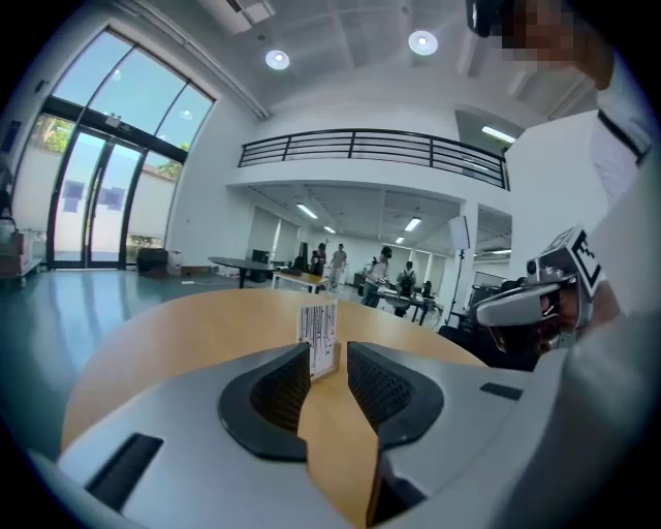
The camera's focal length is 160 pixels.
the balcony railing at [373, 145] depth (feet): 8
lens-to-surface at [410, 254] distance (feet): 17
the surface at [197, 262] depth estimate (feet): 10
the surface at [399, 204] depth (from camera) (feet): 10
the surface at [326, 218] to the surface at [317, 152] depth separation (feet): 8
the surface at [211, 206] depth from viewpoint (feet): 10
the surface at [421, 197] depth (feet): 8
